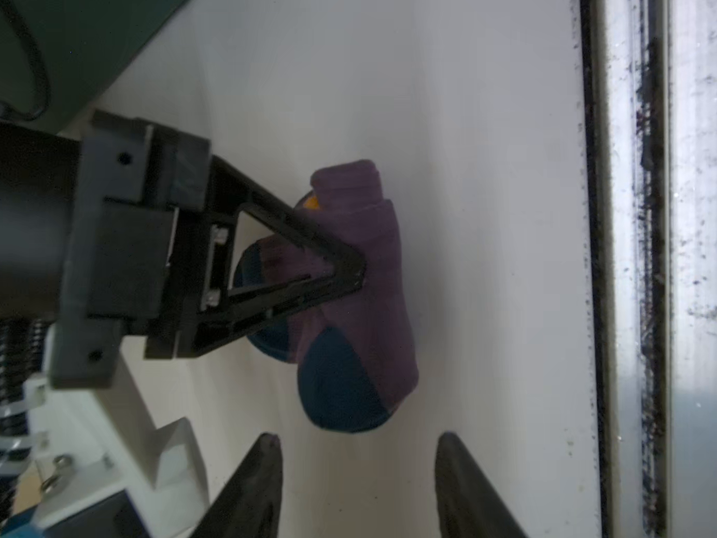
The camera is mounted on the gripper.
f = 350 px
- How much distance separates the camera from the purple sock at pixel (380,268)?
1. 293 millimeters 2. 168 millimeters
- 2.
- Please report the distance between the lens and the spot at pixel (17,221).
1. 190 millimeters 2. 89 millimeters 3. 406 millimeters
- 2.
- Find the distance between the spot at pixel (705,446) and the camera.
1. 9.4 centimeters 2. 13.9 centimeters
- 2.
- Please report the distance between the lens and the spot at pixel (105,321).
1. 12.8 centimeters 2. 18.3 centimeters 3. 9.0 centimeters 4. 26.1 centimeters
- 3.
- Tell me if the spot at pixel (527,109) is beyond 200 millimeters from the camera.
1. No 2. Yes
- 1.
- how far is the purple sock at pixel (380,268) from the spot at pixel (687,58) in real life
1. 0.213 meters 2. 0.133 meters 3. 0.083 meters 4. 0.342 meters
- 2.
